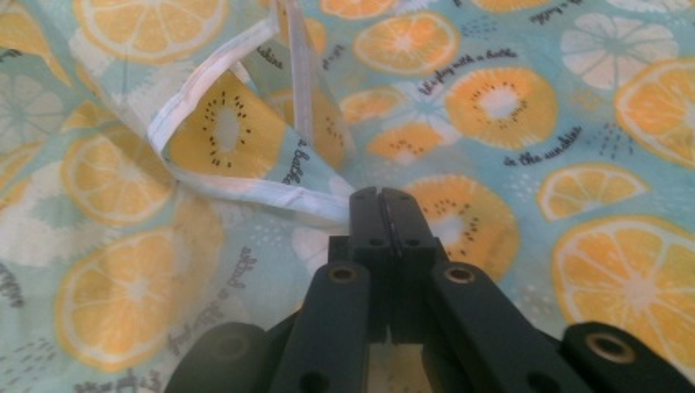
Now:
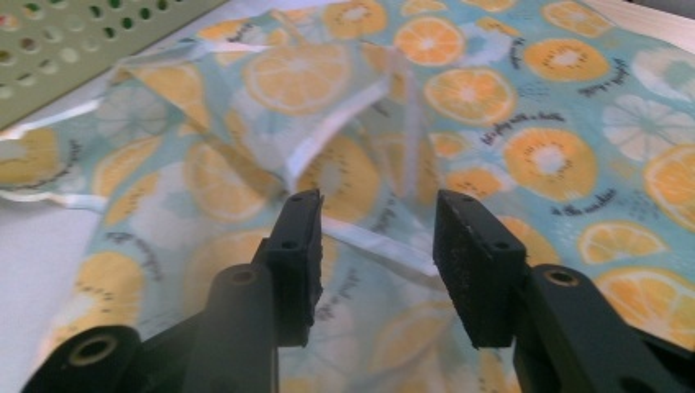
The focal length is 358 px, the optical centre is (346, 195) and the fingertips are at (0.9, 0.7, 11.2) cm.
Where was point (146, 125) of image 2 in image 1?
[36, 121]
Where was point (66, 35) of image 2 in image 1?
out of view
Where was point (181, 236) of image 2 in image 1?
[54, 248]
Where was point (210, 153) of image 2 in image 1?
[104, 146]
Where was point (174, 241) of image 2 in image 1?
[44, 255]
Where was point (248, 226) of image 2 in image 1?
[147, 226]
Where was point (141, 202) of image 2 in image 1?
[4, 214]
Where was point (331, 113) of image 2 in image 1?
[206, 60]
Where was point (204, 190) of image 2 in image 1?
[91, 192]
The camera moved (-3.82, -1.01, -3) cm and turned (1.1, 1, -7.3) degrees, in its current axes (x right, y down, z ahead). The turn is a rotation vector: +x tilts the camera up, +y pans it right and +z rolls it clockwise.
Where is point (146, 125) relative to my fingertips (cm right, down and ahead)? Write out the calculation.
In image 1: (36, 121)
Lens distortion: small
Corrected for the turn = (36, 121) rotated by (-1.1, -1, 7.3) degrees = (38, 88)
Parallax in x = 38 - 146 = -108 px
Pixels from centre = 38 - 346 = -308 px
Depth = (focal length × move right - pixels from centre × move ahead) / parallax = (358 × (-3.82) - (-308) × (-3)) / (-108) = (-1367.56 - 924) / (-108) = -2291.56 / (-108) = 21.2 cm
Right of the camera ≈ -12.0 cm
Down from the camera ≈ -4.2 cm
From the fingertips = (right, down, depth) - fingertips = (-12.0, -4.2, 21.2) - (0.9, 0.7, 11.2) = (-12.9, -4.9, 10.0) cm
Between the fingers? no
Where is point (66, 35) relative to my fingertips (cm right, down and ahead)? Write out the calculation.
In image 1: out of view, so can't triangulate
Depth ≈ 23.3 cm
Right of the camera ≈ -18.5 cm
Down from the camera ≈ -10.6 cm
From the fingertips = (right, down, depth) - fingertips = (-18.5, -10.6, 23.3) - (0.9, 0.7, 11.2) = (-19.4, -11.3, 12.1) cm
Between the fingers? no
